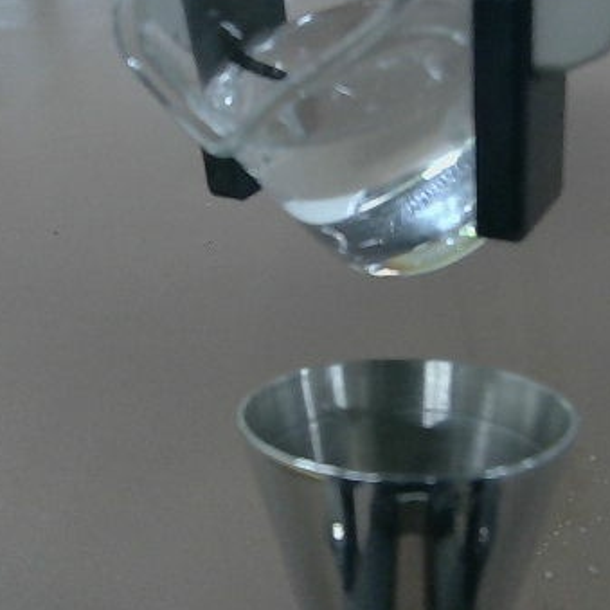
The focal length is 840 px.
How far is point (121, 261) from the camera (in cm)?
46.6
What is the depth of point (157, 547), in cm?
30.5
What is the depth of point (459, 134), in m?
0.126
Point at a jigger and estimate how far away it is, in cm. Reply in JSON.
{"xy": [405, 488], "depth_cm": 10.9}
